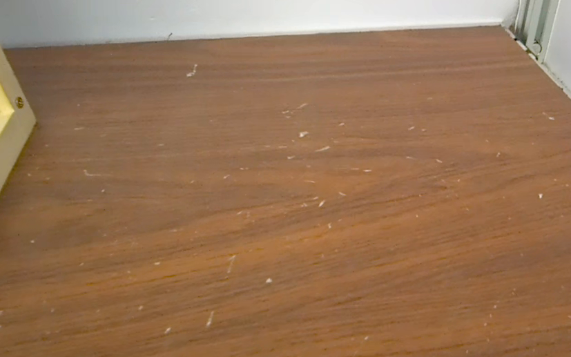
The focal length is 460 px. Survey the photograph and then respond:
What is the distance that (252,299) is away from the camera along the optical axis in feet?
0.789

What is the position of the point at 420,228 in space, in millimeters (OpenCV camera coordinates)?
(81, 28, 263)

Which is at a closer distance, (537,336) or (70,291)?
(537,336)

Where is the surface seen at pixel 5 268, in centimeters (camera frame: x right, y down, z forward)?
(-13.2, 4.1, 27.4)

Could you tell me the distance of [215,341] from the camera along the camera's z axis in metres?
0.225

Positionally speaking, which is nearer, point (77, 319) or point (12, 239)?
point (77, 319)

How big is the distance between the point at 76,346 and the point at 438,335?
16.1cm

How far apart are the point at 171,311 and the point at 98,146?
0.507ft

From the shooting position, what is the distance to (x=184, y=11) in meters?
0.465

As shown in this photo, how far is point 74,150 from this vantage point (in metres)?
0.353

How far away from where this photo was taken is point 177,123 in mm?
371

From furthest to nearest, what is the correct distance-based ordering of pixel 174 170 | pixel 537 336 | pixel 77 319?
pixel 174 170
pixel 77 319
pixel 537 336

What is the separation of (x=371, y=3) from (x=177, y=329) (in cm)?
34.6

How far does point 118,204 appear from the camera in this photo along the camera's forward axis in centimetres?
30.5

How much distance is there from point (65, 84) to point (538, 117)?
38.3cm

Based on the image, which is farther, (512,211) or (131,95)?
(131,95)

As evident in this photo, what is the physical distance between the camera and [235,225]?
281mm

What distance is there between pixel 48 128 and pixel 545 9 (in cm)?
43.6

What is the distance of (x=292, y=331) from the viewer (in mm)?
224

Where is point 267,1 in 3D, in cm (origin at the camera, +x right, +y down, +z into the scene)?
(-1.2, -15.9, 46.1)

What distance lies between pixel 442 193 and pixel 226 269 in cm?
13.6

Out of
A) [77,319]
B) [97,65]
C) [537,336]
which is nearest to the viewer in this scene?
[537,336]

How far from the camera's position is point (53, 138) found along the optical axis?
366 mm
